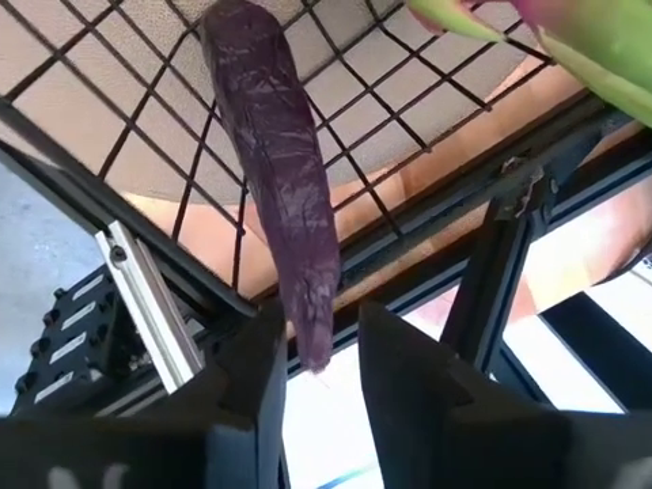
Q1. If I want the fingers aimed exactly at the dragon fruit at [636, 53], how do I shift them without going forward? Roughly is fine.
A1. 3 in right / 2 in up

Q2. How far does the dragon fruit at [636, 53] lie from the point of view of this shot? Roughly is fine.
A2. about 4 in

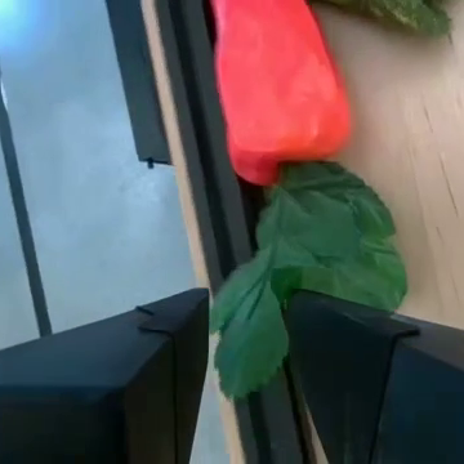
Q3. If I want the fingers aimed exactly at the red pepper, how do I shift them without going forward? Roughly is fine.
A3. 0 in right / 2 in up

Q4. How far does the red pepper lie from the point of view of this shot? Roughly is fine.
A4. about 5 in

